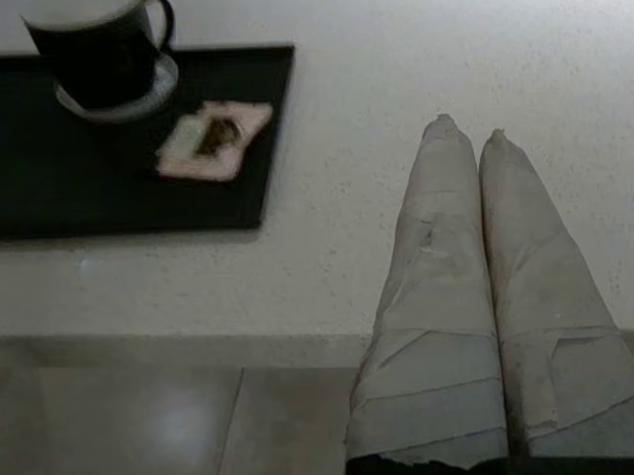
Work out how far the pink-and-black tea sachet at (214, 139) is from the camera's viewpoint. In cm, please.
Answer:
That's 52.2 cm.
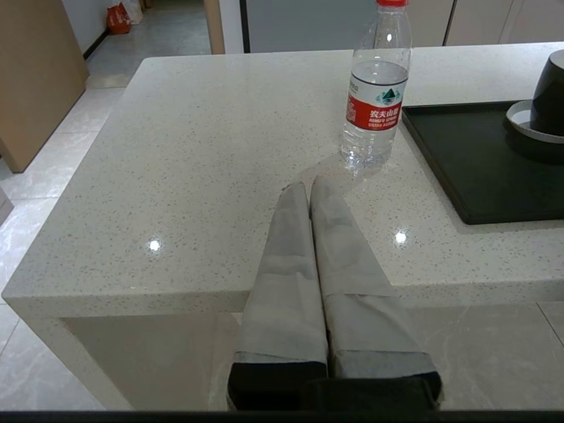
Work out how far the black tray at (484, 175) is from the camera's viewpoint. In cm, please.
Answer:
That's 46.9 cm.
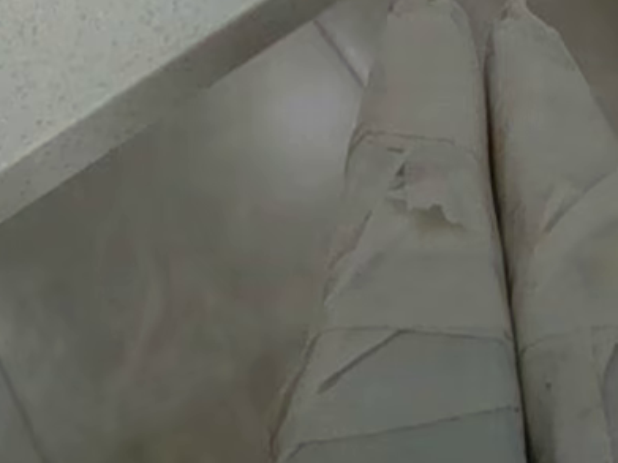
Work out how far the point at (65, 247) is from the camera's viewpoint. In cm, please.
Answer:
That's 143.0 cm.
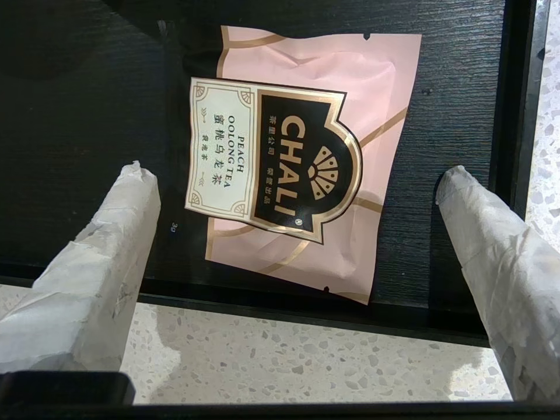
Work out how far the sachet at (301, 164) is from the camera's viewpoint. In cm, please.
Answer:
That's 13.0 cm.
